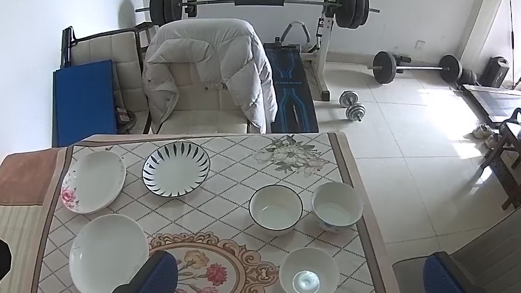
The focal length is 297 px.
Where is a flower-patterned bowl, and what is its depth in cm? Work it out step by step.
Position in the image: (338, 205)
Endpoints: (312, 209), (362, 200)
Span in the image = √((362 − 312)² + (209 − 200)²) = 51 px
Real span ≈ 12.4 cm
Distance = focal length × real span / span in the image = 297 × 12.4 / 51 = 72.2 cm
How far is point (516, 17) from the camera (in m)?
2.106
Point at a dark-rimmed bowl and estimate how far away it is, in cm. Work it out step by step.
Position in the image: (275, 209)
Endpoints: (254, 193), (297, 222)
Span in the image = √((297 − 254)² + (222 − 193)²) = 52 px
Real span ≈ 12.1 cm
Distance = focal length × real span / span in the image = 297 × 12.1 / 52 = 69.1 cm
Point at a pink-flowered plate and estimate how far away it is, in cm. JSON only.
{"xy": [93, 180], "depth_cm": 67.2}
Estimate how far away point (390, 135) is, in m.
1.985
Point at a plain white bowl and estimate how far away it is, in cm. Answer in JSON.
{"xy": [309, 275], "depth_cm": 59.3}
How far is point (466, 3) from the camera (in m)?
2.141
